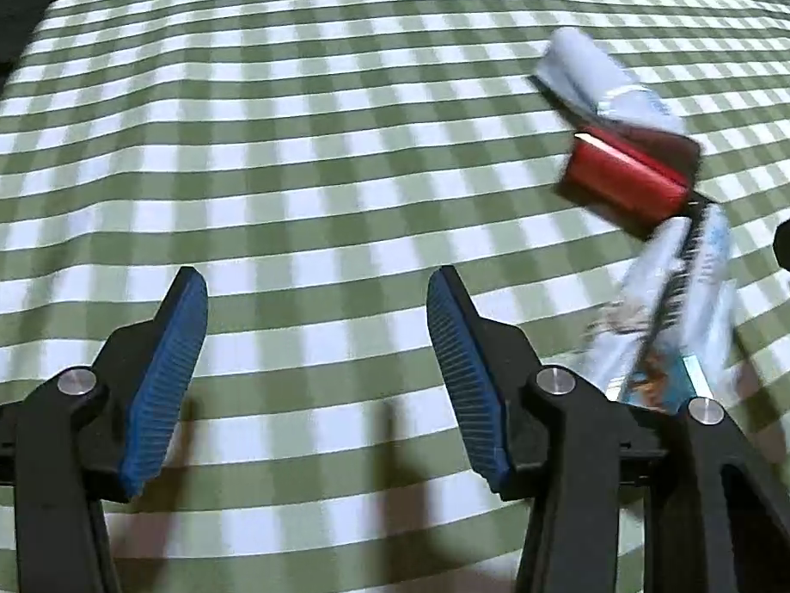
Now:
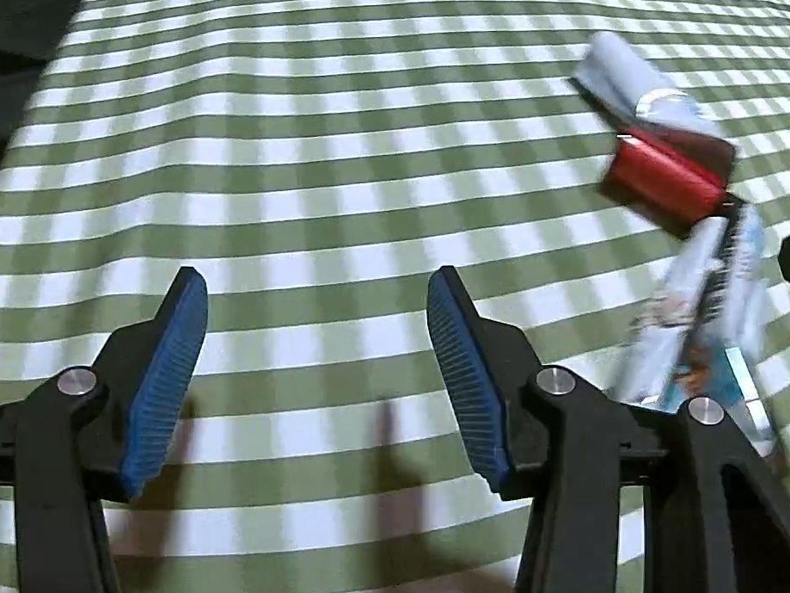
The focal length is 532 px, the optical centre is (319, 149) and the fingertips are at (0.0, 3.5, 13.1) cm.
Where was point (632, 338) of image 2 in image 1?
[586, 345]
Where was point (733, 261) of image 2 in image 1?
[695, 264]
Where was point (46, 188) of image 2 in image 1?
[5, 197]
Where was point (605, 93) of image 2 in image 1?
[565, 90]
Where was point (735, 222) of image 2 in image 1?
[698, 223]
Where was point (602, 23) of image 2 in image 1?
[567, 19]
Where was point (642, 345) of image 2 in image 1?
[595, 352]
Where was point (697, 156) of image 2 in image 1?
[660, 154]
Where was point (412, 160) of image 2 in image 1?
[361, 163]
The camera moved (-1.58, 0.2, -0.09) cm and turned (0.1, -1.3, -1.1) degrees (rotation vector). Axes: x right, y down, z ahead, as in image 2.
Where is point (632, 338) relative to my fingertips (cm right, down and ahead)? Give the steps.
Match in image 1: (586, 345)
Lens distortion: too large to triangulate
Estimated depth ≈ 15.0 cm
Right of the camera ≈ 10.7 cm
Down from the camera ≈ 6.4 cm
From the fingertips = (right, down, depth) − fingertips = (10.7, 6.4, 15.0) − (0.0, 3.5, 13.1) = (10.7, 2.9, 1.9) cm
Between the fingers? no
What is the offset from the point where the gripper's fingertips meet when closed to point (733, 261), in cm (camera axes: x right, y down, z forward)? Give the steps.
Match in image 1: (695, 264)
Lens distortion: too large to triangulate
Estimated depth ≈ 14.0 cm
Right of the camera ≈ 14.4 cm
Down from the camera ≈ 3.9 cm
From the fingertips = (right, down, depth) − fingertips = (14.4, 3.9, 14.0) − (0.0, 3.5, 13.1) = (14.4, 0.4, 0.9) cm
Between the fingers? no
